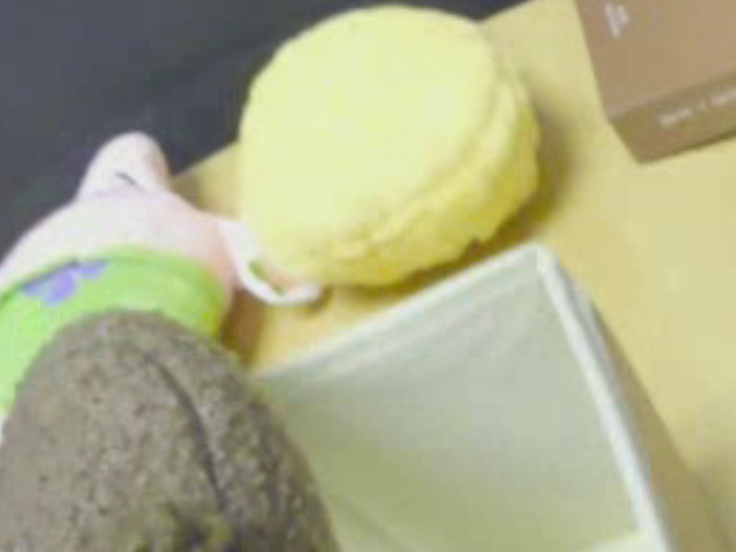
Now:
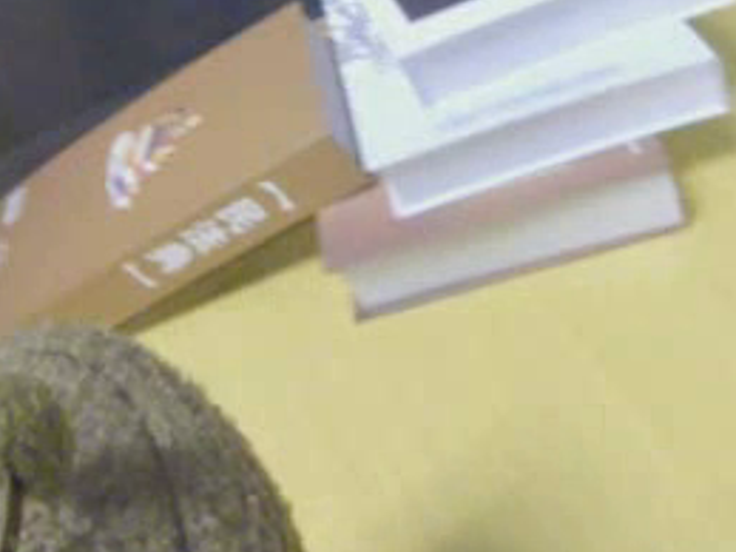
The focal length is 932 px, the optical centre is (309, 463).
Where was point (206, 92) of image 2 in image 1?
out of view
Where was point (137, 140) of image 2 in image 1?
out of view
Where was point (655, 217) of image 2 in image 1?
out of view
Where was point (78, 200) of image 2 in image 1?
out of view
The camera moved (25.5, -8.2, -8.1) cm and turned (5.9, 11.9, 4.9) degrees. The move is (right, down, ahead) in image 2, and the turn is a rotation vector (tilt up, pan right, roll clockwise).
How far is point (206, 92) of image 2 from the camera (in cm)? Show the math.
In image 1: out of view, so can't triangulate
Estimated depth ≈ 51.7 cm
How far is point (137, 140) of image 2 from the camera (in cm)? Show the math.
In image 1: out of view, so can't triangulate
Estimated depth ≈ 53.4 cm
